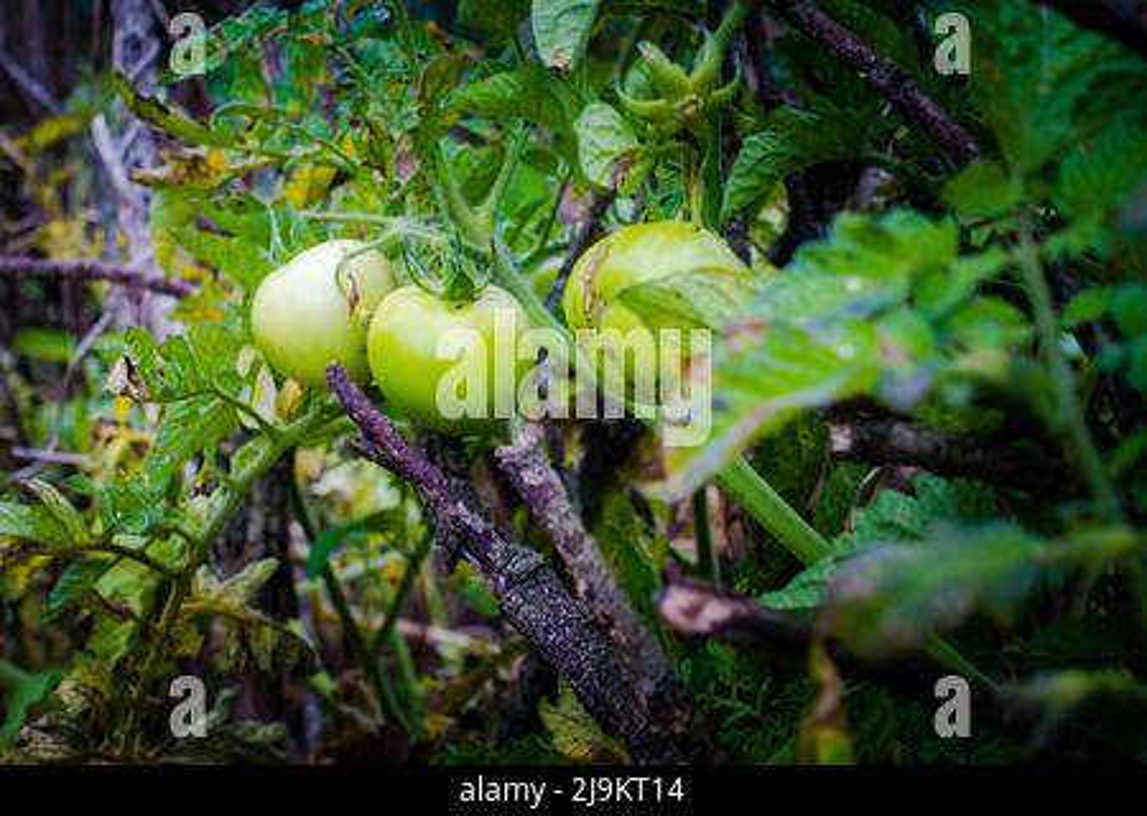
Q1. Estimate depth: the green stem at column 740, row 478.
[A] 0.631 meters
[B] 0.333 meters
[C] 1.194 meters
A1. [A]

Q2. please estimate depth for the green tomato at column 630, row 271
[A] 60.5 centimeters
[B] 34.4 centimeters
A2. [A]

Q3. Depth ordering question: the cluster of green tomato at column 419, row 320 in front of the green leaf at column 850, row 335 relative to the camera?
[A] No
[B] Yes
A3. [A]

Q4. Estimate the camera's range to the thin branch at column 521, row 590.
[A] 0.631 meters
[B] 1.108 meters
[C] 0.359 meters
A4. [A]

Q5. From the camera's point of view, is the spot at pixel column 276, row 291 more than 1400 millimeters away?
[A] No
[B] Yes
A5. [A]

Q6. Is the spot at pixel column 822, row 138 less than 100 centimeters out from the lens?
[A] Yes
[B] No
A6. [A]

